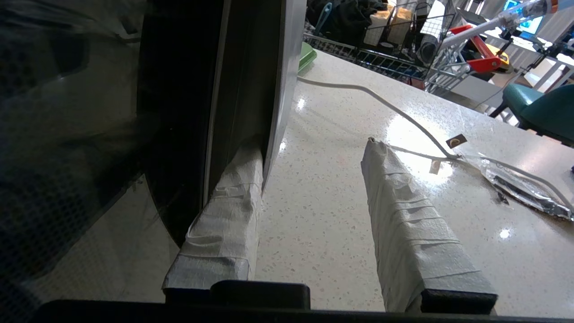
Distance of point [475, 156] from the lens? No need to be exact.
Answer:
49 cm
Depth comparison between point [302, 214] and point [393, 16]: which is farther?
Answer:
point [393, 16]
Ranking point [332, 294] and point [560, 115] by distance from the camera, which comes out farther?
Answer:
point [560, 115]
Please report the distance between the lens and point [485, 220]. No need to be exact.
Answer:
40 cm
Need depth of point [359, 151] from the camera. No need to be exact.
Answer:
44 cm
